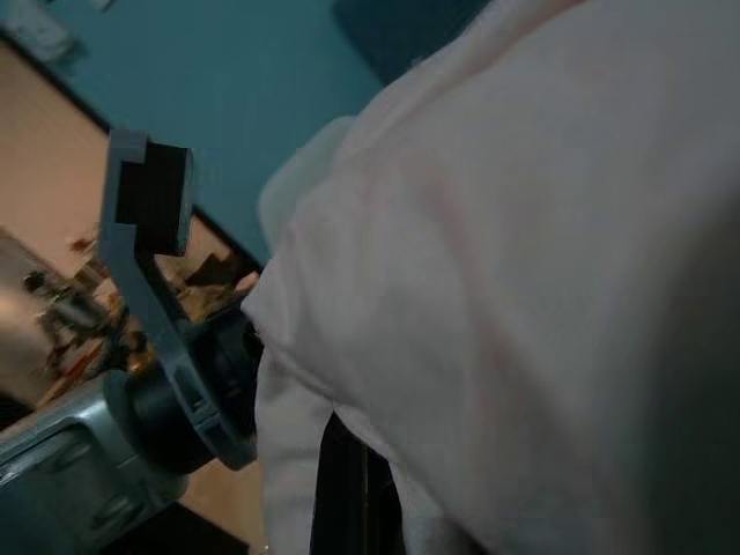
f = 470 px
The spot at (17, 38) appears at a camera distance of 33 in.
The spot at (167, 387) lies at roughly 6 in from the camera.
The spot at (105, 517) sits 6 in from the camera.
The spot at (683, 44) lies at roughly 3 in from the camera.
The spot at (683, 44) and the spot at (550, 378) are 2 in apart.
